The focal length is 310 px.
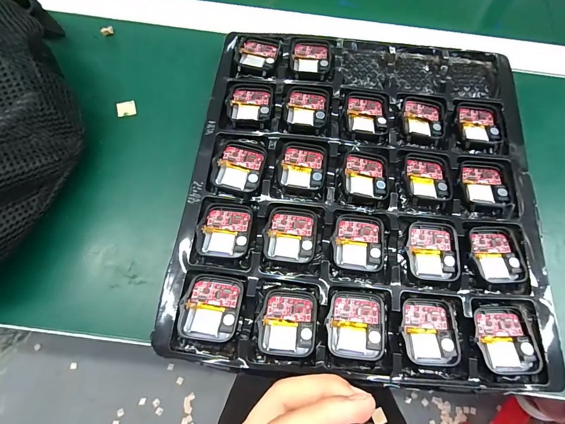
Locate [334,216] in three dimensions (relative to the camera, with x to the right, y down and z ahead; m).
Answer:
(0.040, 0.003, 0.232)

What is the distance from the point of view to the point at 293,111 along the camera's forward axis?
269 millimetres

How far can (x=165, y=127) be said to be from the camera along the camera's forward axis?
0.299m

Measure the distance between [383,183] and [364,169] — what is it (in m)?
0.019

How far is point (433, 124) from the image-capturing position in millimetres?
253

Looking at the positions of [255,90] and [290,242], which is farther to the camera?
[255,90]

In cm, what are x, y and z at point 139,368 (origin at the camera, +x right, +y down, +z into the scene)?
(-37.4, 41.7, 86.4)

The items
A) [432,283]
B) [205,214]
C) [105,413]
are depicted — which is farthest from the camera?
[105,413]

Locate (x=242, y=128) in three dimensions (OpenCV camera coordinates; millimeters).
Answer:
(-32, -70, 265)

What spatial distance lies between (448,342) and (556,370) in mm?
69

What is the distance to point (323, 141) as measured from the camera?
25.4 centimetres

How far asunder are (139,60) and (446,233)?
331 millimetres

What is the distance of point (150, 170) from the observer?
283 millimetres

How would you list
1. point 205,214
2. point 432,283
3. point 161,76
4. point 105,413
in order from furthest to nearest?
point 105,413
point 161,76
point 205,214
point 432,283

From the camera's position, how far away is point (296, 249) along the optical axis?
0.228 meters

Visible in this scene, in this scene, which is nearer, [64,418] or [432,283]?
[432,283]

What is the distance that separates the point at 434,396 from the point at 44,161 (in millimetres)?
995

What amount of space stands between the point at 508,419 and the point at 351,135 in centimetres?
89.6

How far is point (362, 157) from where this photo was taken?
0.818 feet

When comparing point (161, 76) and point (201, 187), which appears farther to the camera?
point (161, 76)

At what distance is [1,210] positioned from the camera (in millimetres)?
229

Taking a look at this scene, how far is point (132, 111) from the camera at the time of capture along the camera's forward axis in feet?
0.997

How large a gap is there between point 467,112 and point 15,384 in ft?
3.852
